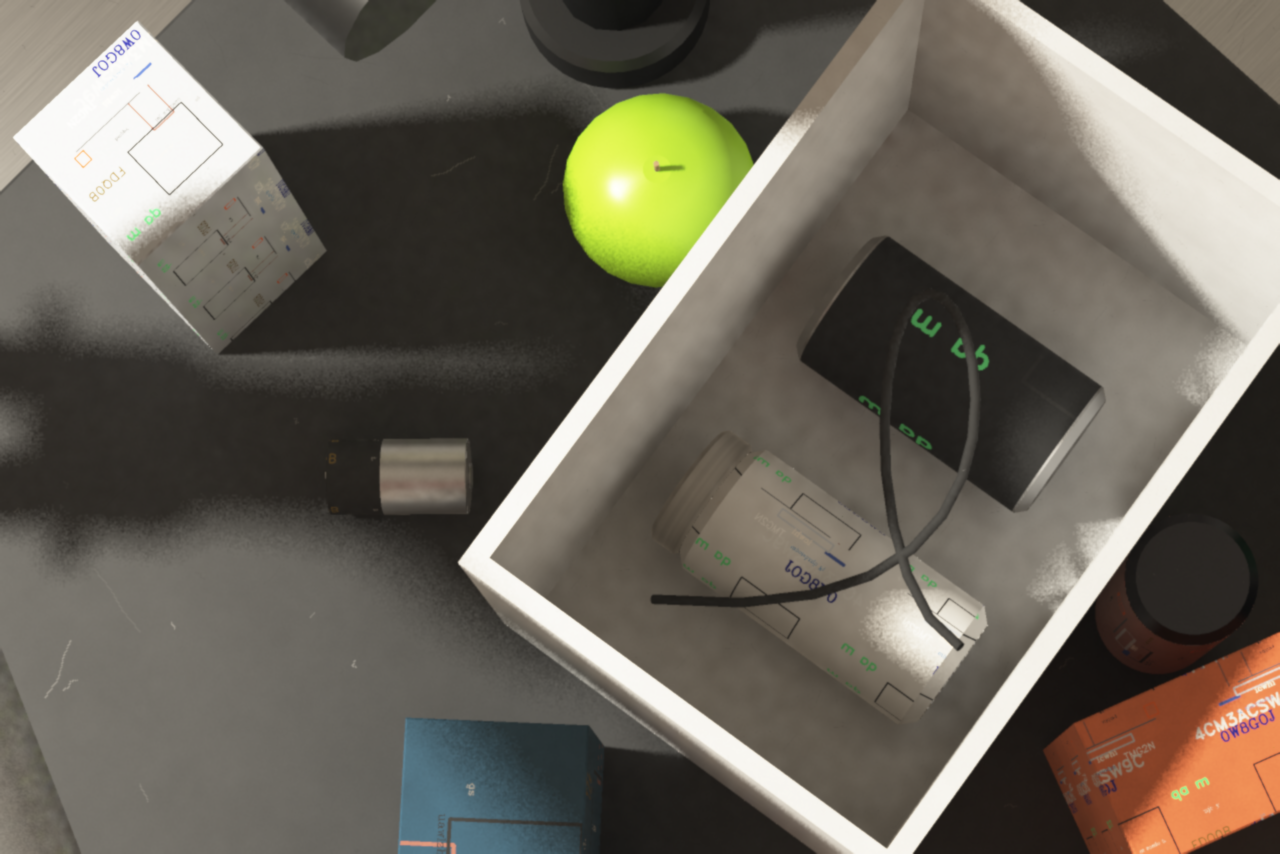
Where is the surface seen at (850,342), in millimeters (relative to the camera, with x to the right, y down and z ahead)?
(89, -36, 1431)

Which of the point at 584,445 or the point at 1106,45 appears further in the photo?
the point at 1106,45

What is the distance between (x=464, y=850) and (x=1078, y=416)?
31.7 cm

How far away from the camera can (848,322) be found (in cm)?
142.9

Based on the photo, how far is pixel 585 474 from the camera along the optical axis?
1.347 m

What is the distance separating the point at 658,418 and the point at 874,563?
110 mm

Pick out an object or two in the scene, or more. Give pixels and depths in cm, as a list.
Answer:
- battery [399, 476]: 146.0 cm

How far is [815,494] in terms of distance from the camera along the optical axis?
1432 millimetres

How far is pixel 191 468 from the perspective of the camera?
4.913 ft

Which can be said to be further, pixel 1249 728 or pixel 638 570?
pixel 638 570

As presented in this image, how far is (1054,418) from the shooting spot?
1.416 metres

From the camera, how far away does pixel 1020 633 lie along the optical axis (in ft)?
4.816

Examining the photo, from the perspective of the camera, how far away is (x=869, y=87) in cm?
135.9

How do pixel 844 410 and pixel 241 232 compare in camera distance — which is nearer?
pixel 241 232

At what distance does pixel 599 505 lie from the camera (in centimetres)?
144.1

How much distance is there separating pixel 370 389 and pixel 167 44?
0.186 meters

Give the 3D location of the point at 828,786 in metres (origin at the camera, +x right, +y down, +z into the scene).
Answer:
(0.082, 0.156, 1.461)

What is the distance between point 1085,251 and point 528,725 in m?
0.344
